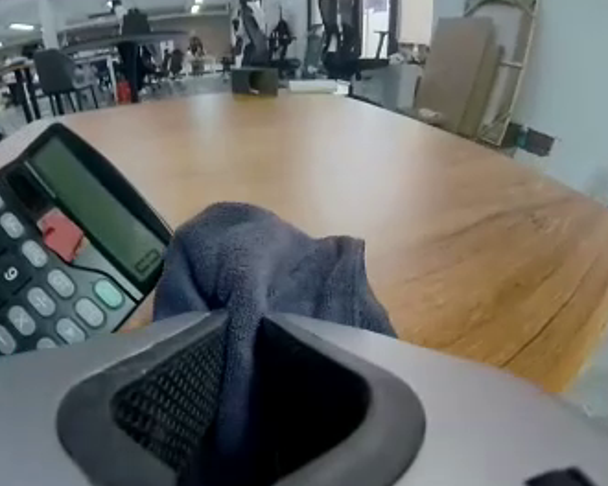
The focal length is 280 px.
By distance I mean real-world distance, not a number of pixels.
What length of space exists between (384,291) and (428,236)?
3.35 inches

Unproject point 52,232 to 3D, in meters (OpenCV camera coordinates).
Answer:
(-0.131, 0.001, 0.112)

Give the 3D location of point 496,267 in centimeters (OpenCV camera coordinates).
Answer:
(15.5, 2.5, 21.4)

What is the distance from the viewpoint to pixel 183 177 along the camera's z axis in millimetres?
312

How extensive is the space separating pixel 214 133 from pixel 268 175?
0.211 m

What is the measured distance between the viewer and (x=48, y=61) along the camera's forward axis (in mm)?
1410

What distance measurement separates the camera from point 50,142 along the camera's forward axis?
116 millimetres

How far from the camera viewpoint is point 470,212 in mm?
280

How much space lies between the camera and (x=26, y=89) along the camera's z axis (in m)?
1.772

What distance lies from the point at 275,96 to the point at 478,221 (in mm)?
691

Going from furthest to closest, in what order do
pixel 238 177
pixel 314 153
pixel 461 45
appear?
pixel 461 45
pixel 314 153
pixel 238 177

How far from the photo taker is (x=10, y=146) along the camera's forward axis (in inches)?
15.62

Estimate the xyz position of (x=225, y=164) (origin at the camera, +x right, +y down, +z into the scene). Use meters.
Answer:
(-0.103, -0.103, 0.348)

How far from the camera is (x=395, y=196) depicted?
302 mm

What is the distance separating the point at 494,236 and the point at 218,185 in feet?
0.945

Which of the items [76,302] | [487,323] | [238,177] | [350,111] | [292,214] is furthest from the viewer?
[350,111]

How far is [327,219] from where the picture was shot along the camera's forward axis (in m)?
0.260

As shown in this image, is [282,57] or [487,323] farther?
[282,57]

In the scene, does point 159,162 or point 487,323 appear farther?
point 159,162

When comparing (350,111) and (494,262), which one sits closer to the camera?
(494,262)

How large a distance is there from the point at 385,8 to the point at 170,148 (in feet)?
13.463

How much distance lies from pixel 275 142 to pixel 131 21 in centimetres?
157.8

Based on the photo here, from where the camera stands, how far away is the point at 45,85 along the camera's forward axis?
1550 mm
